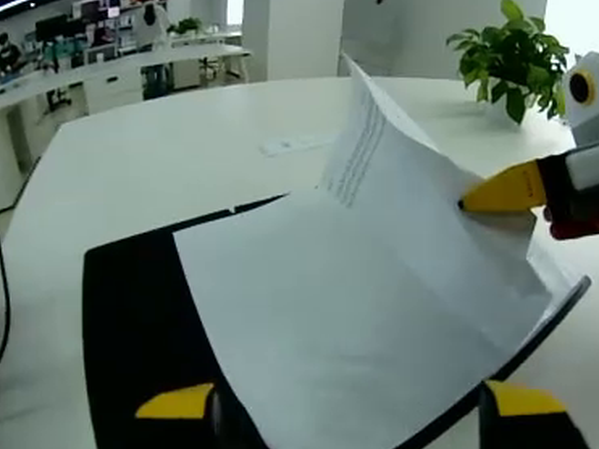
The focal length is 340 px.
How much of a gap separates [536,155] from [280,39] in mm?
2518

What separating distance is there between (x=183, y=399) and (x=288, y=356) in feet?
0.486

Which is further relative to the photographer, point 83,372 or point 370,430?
point 83,372

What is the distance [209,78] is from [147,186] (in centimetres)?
496.0

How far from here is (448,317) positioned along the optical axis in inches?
9.96

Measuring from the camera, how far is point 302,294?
285 millimetres

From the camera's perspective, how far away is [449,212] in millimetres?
192

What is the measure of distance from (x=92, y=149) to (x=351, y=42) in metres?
3.377

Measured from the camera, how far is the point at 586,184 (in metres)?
0.137

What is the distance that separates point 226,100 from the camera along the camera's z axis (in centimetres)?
86.5

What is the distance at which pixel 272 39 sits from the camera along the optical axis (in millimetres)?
2545

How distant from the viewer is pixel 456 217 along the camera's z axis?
19.0cm

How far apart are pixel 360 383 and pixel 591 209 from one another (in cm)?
19.1

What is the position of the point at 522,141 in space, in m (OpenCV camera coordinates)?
(0.547, -0.216, 0.698)

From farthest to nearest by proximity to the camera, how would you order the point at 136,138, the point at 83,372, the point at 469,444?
the point at 136,138, the point at 83,372, the point at 469,444

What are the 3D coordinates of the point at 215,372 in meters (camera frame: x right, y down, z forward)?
(-0.063, 0.104, 0.223)

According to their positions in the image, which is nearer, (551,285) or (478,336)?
(478,336)

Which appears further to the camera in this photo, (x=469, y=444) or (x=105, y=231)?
(x=105, y=231)

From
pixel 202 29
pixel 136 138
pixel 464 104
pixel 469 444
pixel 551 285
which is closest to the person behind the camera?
pixel 469 444

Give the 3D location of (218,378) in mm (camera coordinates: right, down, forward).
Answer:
(-60, 107, 219)

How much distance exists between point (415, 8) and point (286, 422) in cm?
329.2

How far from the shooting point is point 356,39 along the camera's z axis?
321.6cm

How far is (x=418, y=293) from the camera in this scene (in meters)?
0.278
